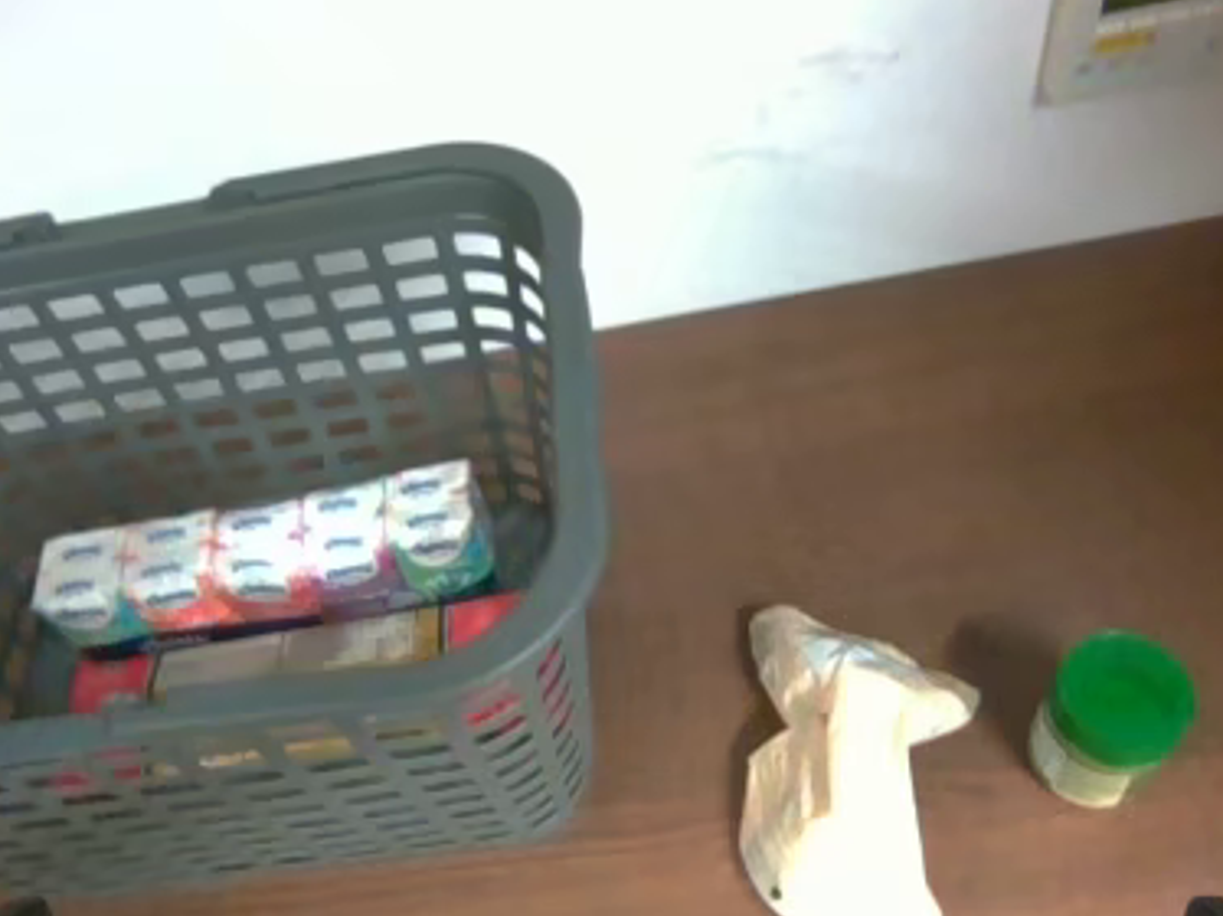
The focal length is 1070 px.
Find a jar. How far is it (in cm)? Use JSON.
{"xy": [1119, 704], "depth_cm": 52.2}
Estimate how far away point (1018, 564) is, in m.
0.670
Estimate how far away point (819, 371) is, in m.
0.782
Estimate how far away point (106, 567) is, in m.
0.629
